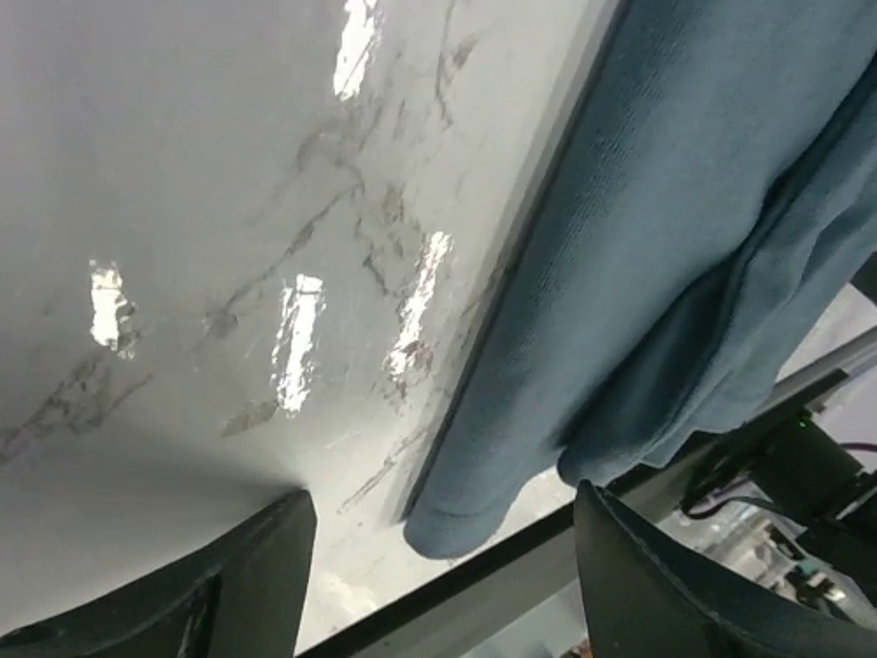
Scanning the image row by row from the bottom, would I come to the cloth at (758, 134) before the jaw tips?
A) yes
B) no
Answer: B) no
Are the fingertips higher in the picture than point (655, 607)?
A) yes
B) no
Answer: A) yes
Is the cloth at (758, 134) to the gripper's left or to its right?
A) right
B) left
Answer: A) right
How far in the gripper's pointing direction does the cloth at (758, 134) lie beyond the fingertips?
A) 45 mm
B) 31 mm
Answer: A) 45 mm
